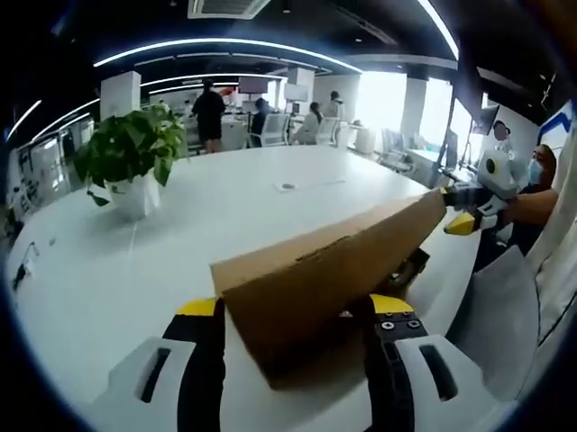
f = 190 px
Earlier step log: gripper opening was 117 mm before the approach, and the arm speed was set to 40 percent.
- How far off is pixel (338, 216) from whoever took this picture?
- roughly 51 centimetres
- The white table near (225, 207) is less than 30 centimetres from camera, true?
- no
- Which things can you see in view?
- I can see a white table, a brown cardboard object, a potted green plant, grippers with yellow tips, chairs, ceiling lights and several people.
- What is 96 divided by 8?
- 96 divided by 8 is 12.
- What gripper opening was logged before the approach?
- 117 mm
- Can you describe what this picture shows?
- A wide-angle view shows a gripper with yellow-tipped fingers at a brown cardboard object on a white table, with another gripper at the right and people in an office behind.
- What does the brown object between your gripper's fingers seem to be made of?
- It seems to be made of cardboard.
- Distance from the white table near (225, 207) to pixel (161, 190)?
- roughly 30 centimetres
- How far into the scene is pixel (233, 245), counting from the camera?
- roughly 38 centimetres
